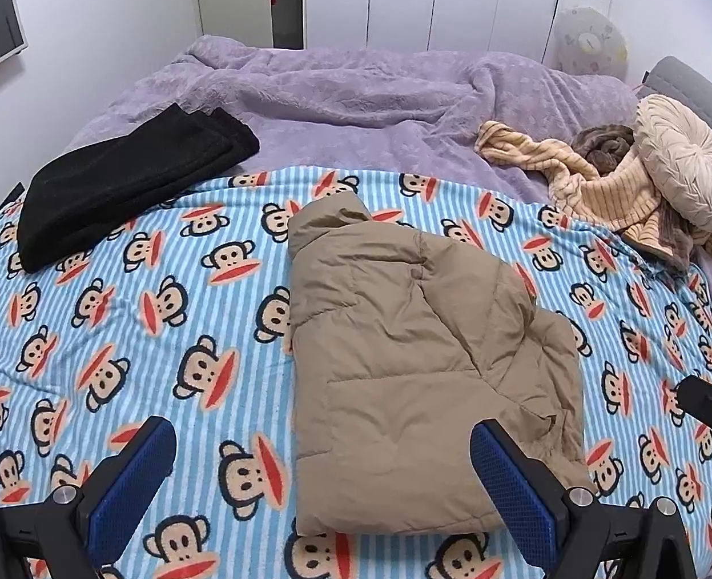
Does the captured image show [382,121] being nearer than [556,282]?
No

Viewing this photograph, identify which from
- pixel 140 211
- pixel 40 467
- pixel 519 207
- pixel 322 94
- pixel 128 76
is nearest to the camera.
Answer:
pixel 40 467

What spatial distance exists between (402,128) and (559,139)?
1.416 feet

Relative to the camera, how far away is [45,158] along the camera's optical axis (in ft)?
3.454

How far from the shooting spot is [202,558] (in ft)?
0.786

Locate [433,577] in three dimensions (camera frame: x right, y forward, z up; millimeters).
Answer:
(84, 248, -270)

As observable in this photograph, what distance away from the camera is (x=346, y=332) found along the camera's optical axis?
0.303 meters

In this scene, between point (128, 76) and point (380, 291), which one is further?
point (128, 76)

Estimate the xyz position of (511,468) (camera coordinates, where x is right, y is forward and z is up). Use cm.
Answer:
(4.6, 8.4, -4.9)

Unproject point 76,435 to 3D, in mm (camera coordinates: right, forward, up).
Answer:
(-319, 284, -163)

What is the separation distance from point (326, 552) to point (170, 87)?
42.97 inches

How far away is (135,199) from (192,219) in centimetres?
11.1

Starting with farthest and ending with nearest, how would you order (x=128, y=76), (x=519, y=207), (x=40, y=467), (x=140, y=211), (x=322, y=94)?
1. (x=128, y=76)
2. (x=322, y=94)
3. (x=519, y=207)
4. (x=140, y=211)
5. (x=40, y=467)

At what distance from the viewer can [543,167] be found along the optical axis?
2.219 ft

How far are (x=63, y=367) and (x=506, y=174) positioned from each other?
881 millimetres

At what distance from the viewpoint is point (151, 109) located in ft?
2.331

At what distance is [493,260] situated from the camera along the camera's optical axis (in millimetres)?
342

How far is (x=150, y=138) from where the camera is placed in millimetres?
586

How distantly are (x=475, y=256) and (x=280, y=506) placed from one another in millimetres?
312

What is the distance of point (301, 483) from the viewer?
0.249 meters

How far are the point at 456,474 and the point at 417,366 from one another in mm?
95

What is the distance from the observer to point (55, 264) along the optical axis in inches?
16.82
